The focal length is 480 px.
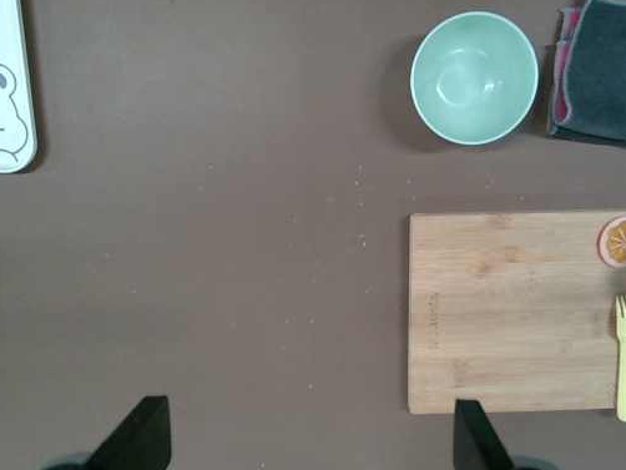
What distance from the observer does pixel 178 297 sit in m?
0.56

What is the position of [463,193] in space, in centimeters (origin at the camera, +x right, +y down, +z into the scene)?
(16.3, -4.5, 51.2)

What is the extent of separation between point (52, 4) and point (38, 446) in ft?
1.69

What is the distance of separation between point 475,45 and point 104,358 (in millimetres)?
536

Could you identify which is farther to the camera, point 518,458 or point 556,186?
point 518,458

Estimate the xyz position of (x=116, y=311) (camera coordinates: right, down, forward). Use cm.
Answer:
(-22.5, 8.7, 57.1)

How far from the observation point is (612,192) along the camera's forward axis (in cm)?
49.9

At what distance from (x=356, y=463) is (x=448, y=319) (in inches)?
8.70

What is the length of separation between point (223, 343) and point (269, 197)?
0.18 m

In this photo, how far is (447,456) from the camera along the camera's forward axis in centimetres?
58.1

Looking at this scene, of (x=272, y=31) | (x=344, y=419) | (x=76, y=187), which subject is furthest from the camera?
(x=344, y=419)

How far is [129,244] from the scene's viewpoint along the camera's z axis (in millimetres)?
552

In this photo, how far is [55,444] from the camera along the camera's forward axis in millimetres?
615

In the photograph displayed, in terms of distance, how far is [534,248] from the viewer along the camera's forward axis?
0.50m

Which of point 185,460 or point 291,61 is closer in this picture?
point 291,61

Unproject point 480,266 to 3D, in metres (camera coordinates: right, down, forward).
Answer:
(0.182, 0.034, 0.512)

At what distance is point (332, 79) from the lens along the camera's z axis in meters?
0.50

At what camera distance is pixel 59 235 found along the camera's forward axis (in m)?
0.56

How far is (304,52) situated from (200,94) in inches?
4.60

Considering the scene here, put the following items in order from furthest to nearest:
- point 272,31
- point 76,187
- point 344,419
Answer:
point 344,419 → point 76,187 → point 272,31

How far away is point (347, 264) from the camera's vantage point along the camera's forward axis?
0.54m

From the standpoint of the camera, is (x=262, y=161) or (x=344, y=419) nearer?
(x=262, y=161)

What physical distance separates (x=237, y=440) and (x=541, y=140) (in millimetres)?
497
